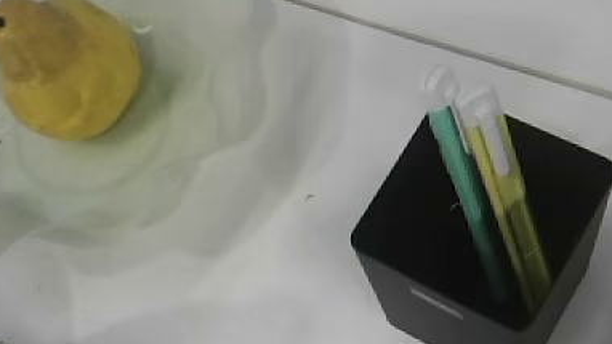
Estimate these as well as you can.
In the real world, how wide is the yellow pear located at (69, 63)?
about 7.0 centimetres
